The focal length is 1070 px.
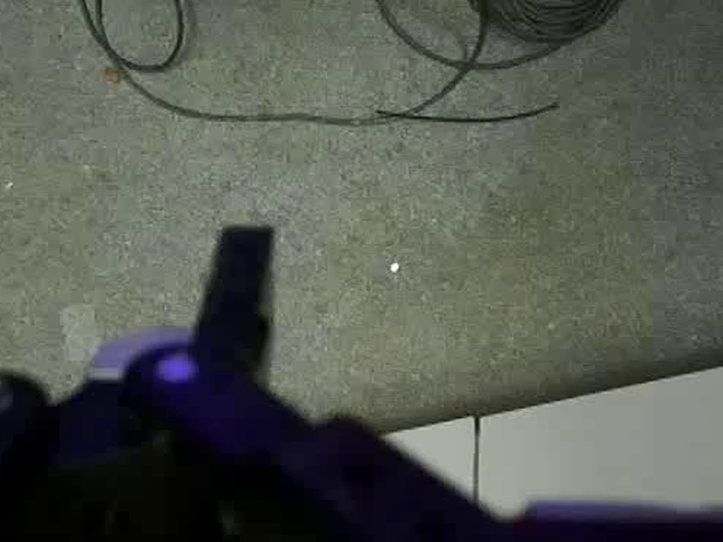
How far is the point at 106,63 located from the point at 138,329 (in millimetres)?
318

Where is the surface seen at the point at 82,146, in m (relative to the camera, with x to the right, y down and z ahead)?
(-0.332, -0.149, 1.250)

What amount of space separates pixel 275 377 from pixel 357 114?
1.080ft

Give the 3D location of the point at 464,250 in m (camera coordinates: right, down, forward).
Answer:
(0.120, -0.025, 1.248)

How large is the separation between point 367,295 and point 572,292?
9.34 inches

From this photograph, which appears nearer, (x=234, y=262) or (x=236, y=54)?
(x=234, y=262)

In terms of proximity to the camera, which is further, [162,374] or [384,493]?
[162,374]

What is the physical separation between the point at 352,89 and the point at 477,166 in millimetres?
170

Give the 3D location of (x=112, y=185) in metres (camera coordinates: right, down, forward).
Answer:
(-0.296, -0.102, 1.256)

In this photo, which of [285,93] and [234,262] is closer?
[234,262]

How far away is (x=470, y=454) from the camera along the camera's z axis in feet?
3.53

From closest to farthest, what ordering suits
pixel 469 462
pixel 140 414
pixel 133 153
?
pixel 140 414
pixel 469 462
pixel 133 153

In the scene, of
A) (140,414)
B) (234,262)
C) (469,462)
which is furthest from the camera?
(469,462)

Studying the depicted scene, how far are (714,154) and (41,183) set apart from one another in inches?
30.76

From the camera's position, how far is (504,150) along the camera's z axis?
122.7 cm

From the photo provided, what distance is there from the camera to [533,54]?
3.957 ft

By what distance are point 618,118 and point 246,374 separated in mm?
1144

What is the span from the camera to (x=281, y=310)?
127.6cm

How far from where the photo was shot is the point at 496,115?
48.05 inches

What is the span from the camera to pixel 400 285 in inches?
49.62

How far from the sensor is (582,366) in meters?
1.26

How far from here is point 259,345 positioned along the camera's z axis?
13.5 cm

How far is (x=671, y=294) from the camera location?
123.6 cm
